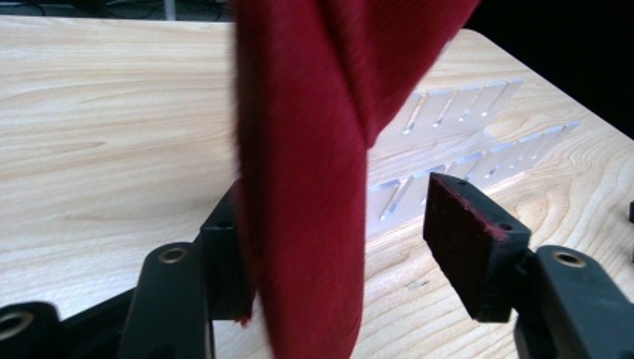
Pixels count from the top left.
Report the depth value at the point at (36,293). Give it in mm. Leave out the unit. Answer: 163
